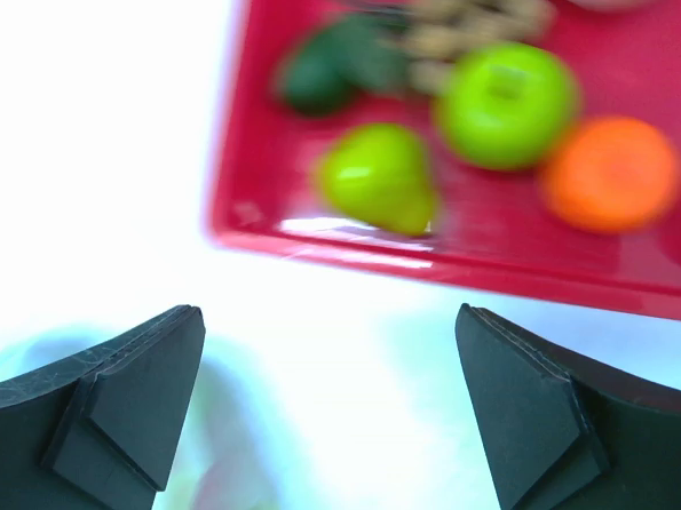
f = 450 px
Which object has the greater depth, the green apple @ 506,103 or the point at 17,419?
the green apple @ 506,103

